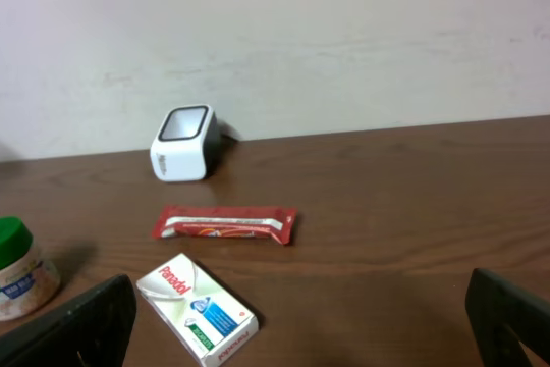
> Tell me the sideways offset of the green lid relative to the end effector.
26.8 cm left
> gripper pushed 34 cm where it points... still short of the green lid? True or false?
false
